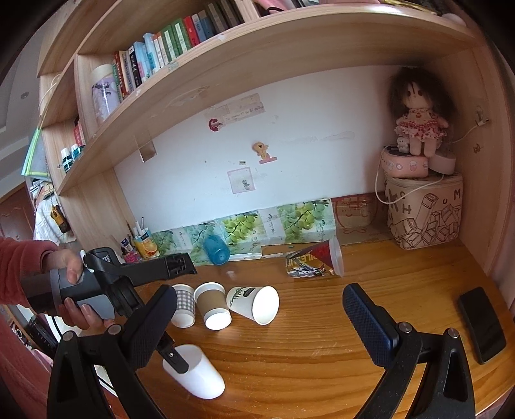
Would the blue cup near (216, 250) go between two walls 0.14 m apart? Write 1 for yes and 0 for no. 1
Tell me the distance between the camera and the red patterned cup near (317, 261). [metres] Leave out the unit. 0.371
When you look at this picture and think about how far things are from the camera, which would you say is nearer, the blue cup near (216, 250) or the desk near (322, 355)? desk
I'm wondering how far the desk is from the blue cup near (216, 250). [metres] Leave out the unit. 0.402
